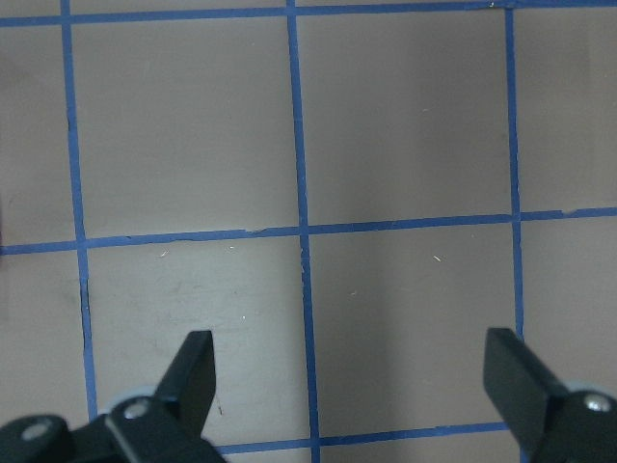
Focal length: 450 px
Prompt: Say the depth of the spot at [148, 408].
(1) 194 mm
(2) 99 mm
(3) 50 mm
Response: (2) 99 mm

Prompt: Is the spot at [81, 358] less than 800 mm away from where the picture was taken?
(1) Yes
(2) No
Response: (1) Yes

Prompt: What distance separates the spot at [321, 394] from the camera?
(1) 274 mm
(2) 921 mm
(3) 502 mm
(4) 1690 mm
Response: (3) 502 mm

